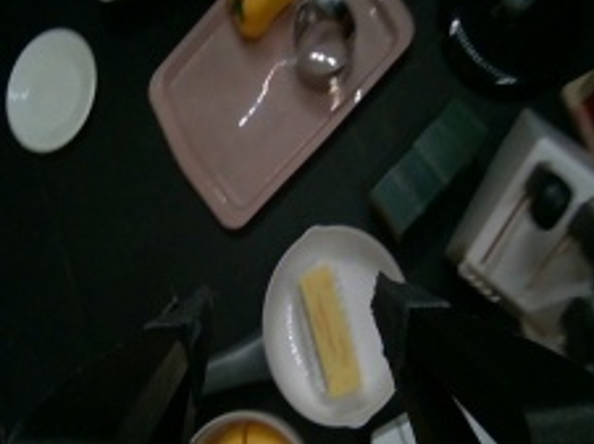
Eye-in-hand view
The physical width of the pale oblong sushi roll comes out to 2.6 cm.
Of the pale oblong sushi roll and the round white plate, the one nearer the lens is the pale oblong sushi roll.
